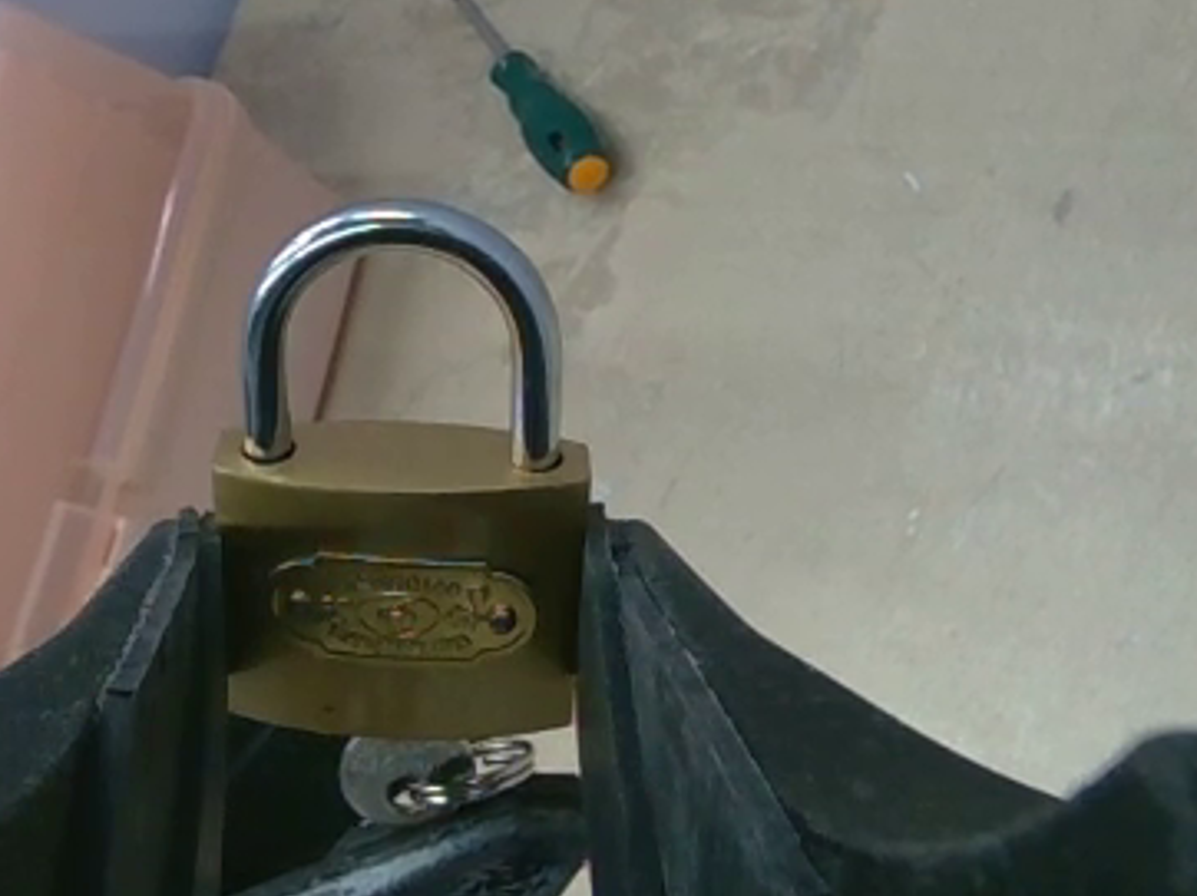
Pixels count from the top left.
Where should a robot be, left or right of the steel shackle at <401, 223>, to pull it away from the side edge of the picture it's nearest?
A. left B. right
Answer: B
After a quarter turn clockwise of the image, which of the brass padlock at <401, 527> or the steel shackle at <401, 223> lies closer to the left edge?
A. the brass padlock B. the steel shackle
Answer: A
